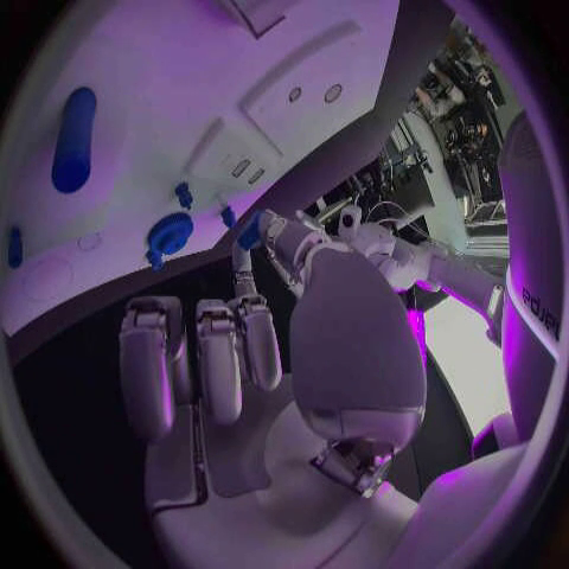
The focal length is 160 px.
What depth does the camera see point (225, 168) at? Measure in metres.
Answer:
0.144
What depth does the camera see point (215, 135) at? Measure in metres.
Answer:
0.101
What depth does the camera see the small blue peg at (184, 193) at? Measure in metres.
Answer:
0.131
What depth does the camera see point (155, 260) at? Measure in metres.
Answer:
0.179
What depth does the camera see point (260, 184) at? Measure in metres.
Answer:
0.223
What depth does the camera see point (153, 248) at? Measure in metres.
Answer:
0.159
